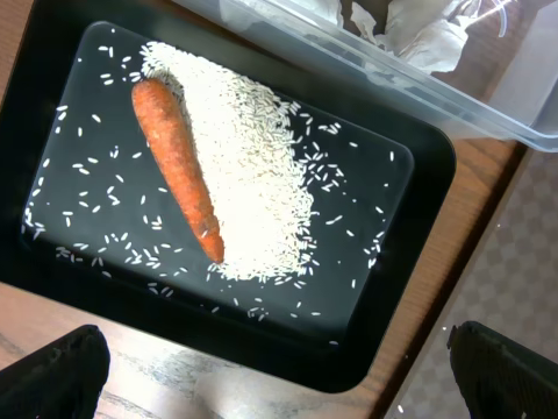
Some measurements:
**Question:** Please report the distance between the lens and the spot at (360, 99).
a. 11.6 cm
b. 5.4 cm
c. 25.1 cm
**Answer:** c

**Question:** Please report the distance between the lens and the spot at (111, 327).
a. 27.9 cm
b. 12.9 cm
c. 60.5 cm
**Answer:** a

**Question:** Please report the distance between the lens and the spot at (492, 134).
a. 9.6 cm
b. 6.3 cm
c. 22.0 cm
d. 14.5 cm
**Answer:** c

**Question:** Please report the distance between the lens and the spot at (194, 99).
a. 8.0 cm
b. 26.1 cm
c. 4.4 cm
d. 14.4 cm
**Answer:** b

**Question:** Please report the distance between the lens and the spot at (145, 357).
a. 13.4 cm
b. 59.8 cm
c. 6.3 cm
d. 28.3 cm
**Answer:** d

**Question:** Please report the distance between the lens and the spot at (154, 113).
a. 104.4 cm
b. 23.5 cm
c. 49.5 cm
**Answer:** b

